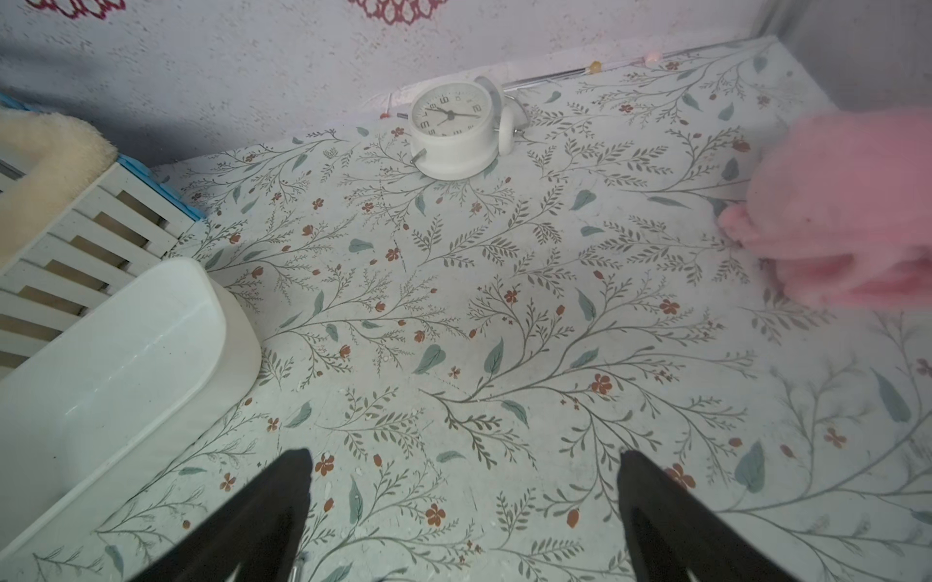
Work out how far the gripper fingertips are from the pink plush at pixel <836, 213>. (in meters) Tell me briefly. 0.279 m from the fingertips.
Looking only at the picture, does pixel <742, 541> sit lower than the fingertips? Yes.
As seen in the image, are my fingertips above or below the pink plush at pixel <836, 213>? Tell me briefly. The fingertips appear below the pink plush at pixel <836, 213> in the image.
